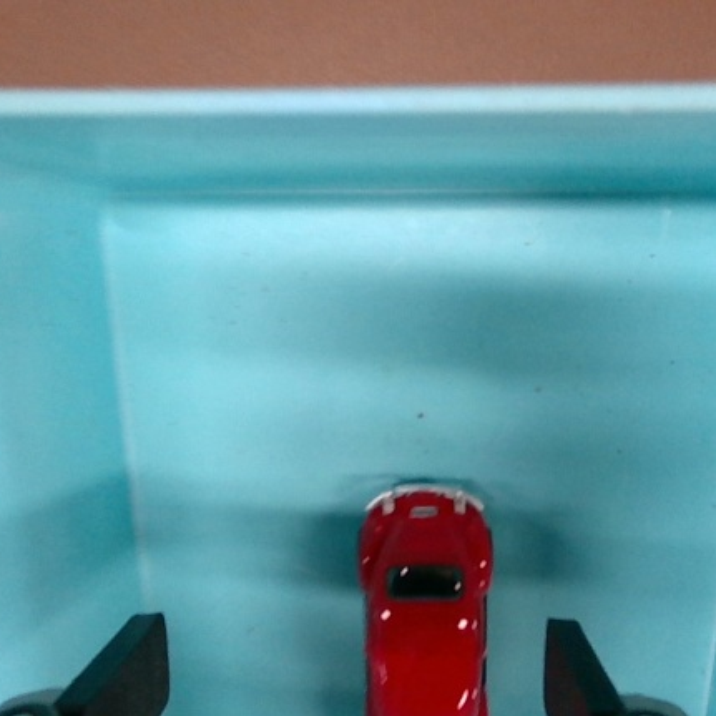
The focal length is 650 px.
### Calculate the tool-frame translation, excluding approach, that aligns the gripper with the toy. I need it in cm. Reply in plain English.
Approximately 1.9 cm to the right and 2.2 cm down.

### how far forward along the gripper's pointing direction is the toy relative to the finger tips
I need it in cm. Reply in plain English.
Around 3.5 cm to go.

